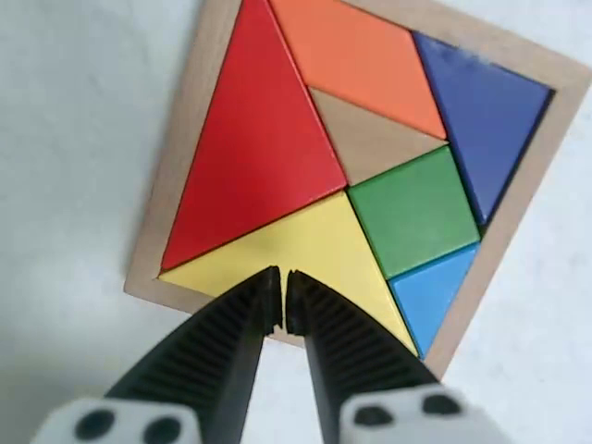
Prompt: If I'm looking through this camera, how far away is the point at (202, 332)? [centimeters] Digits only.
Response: 9.7

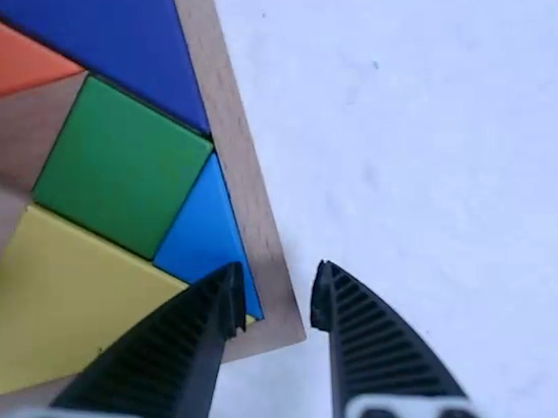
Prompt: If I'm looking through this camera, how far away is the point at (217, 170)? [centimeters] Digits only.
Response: 11.9

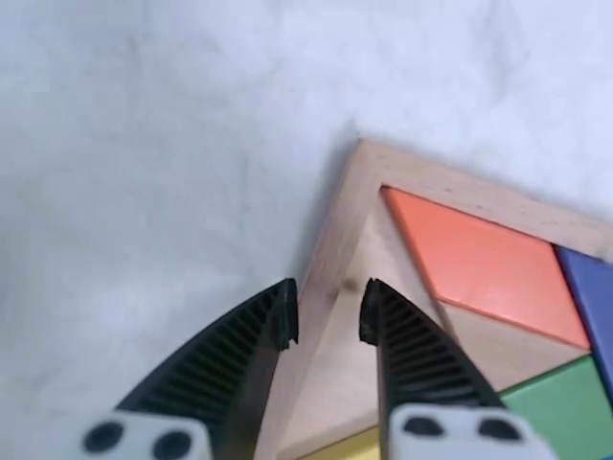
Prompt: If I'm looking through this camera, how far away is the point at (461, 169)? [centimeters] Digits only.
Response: 12.2

